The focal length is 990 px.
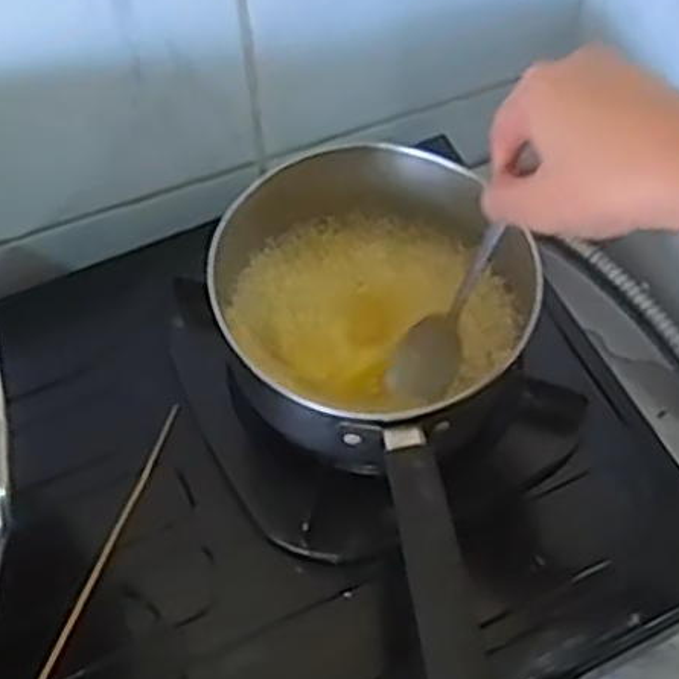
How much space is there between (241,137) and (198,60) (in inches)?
3.02

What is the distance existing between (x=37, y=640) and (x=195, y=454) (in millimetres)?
128

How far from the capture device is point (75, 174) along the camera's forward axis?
63.2cm

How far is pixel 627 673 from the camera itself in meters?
0.571

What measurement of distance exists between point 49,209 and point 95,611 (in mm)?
262

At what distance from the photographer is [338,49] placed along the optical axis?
0.634m

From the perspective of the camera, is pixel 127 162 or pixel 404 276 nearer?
pixel 404 276

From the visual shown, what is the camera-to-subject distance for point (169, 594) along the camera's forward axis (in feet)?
1.699

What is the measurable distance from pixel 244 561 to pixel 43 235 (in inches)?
10.71

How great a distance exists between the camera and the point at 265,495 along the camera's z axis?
54.8 centimetres

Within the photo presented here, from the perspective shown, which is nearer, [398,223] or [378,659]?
[378,659]

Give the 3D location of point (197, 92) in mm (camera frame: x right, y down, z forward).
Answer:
(-84, -146, 619)

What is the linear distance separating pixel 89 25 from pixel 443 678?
1.265ft

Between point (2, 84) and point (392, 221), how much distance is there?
0.733ft

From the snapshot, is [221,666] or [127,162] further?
[127,162]

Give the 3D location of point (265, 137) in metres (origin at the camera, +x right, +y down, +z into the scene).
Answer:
(-0.047, -0.131, 0.673)

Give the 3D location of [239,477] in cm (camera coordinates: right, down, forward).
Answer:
(-5.6, 7.7, 55.5)

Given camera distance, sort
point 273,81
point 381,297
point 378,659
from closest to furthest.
point 378,659 < point 381,297 < point 273,81

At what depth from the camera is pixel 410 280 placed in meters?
0.562

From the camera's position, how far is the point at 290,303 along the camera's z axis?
55.1cm

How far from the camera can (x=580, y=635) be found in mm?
499

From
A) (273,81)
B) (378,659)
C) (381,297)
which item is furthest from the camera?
(273,81)

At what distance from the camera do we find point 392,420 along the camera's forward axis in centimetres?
46.2
